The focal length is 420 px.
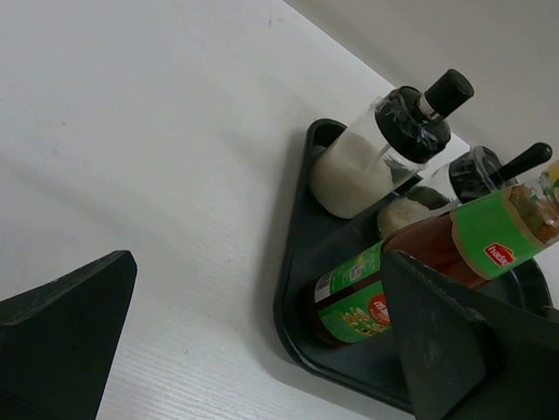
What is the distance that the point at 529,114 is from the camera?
23.54 inches

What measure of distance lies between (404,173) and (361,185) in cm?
3.4

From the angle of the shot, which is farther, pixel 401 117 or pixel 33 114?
pixel 401 117

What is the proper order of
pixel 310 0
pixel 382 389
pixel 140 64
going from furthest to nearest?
1. pixel 310 0
2. pixel 140 64
3. pixel 382 389

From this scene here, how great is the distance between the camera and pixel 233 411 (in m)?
0.240

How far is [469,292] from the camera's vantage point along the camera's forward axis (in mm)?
101

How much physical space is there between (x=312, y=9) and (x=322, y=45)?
71 mm

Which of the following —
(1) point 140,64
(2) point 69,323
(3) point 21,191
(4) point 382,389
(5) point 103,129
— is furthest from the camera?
(1) point 140,64

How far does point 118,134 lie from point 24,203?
0.082m

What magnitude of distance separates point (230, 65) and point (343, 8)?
9.21 inches

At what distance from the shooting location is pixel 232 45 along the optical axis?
0.413m

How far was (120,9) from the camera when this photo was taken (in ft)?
1.149

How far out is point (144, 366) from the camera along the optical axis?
0.225 m

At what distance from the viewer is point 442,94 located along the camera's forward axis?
290 millimetres

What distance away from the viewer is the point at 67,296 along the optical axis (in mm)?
102

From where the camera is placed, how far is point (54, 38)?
298 millimetres

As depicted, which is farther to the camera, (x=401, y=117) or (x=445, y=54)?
(x=445, y=54)

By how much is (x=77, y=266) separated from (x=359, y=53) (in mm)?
484

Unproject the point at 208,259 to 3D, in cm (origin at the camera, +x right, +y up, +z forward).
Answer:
(-4.7, -3.3, 28.1)

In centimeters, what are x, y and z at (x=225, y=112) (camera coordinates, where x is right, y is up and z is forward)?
(-4.6, 8.3, 36.0)

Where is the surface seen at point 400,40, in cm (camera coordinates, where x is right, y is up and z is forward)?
(16.0, 22.4, 56.3)

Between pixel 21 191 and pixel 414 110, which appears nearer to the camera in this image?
pixel 21 191

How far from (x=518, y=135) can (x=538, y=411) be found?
2.160 feet
